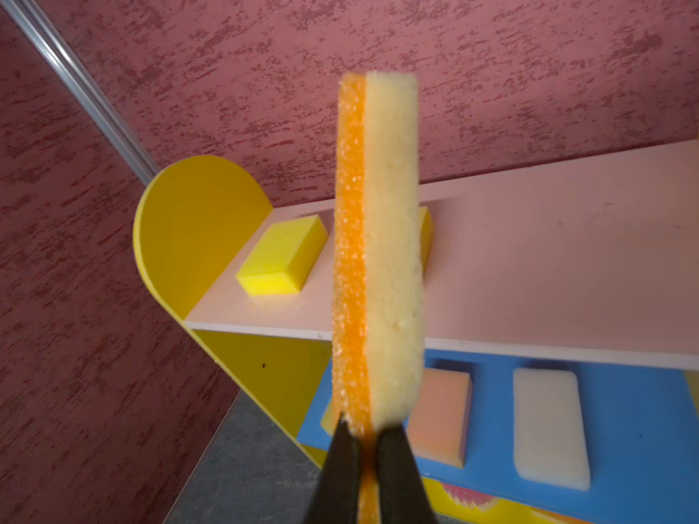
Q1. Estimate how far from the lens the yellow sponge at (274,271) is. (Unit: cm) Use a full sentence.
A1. The yellow sponge at (274,271) lies at roughly 33.8 cm from the camera.

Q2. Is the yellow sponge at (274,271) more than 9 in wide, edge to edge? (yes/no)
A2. No.

